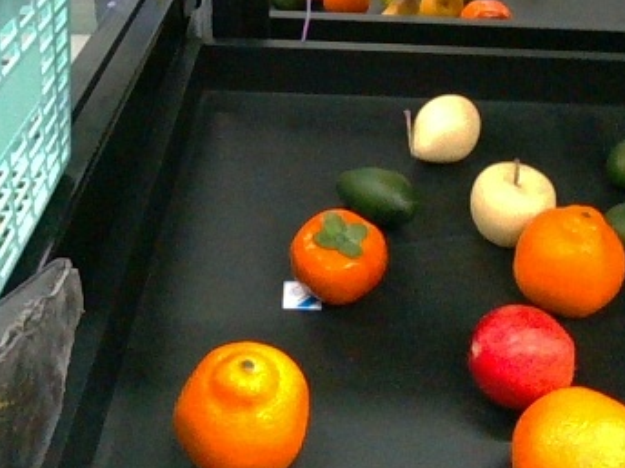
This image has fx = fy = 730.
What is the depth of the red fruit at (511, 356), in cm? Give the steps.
True size: about 7.7 cm
Endpoints: (475, 376), (563, 330)
Size in the image = sqrt((563 - 475)^2 + (376 - 330)^2) = 99 px
Depth = focal length * true size / size in the image = 730 * 7.7 / 99 = 56.8 cm
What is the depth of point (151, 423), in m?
0.547
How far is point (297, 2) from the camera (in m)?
1.205
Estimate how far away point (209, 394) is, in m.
0.484
